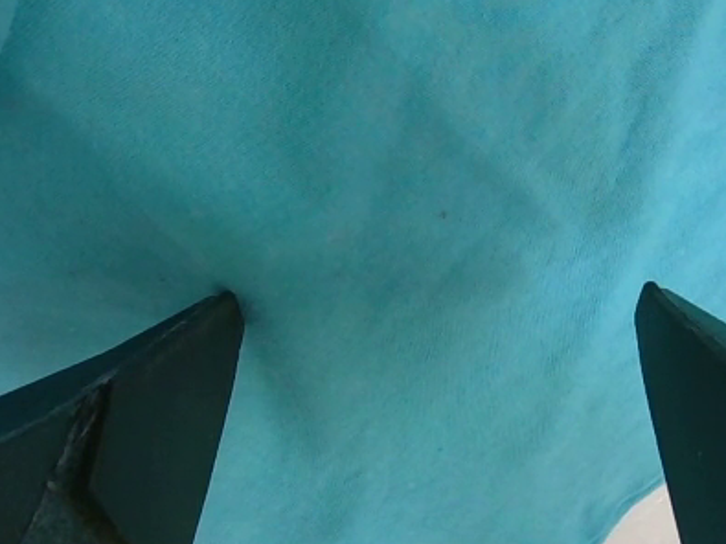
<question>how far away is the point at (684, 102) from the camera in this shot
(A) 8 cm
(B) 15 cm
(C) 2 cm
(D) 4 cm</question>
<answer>B</answer>
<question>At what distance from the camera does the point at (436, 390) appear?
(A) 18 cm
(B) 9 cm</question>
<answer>A</answer>
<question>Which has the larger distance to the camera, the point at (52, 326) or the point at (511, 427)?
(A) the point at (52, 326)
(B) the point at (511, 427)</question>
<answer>B</answer>
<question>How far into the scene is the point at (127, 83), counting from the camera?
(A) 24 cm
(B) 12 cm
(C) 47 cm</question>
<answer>B</answer>
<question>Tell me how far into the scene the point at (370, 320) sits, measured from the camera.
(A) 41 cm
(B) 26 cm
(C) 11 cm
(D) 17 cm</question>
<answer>D</answer>
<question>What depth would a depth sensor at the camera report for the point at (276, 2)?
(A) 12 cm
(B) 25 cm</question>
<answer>A</answer>
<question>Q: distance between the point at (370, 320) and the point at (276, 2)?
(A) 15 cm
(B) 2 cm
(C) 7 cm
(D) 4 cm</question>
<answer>C</answer>
